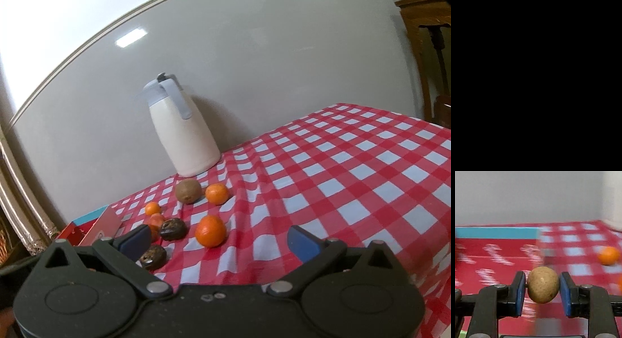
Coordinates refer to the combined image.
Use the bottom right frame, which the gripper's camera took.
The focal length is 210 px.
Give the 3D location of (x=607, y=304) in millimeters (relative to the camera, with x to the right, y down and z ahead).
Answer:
(29, 22, 88)

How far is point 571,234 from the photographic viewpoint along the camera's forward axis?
0.463 metres

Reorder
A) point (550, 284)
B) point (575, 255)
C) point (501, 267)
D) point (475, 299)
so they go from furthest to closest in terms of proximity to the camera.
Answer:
point (575, 255), point (501, 267), point (550, 284), point (475, 299)

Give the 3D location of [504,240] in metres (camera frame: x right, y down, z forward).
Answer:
(-0.057, -0.023, 0.364)

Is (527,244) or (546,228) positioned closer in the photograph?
(527,244)

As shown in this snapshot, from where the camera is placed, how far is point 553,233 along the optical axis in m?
0.472

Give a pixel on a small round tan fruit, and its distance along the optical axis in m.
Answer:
[542, 285], 0.130 m

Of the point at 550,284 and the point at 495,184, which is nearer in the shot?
the point at 550,284

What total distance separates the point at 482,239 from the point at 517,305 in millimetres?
281

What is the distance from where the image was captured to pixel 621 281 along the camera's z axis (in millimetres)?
259

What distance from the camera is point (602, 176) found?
521mm

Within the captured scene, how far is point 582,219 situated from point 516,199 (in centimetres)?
18.9

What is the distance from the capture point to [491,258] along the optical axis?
37.0cm

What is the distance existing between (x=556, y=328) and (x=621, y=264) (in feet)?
0.564

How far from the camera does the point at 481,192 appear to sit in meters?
0.548

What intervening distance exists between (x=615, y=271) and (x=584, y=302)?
242mm

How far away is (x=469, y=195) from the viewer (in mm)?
552

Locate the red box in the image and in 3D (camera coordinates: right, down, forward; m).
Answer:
(488, 256), at (-0.088, 0.005, 0.377)

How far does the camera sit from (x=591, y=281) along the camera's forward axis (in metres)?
0.306
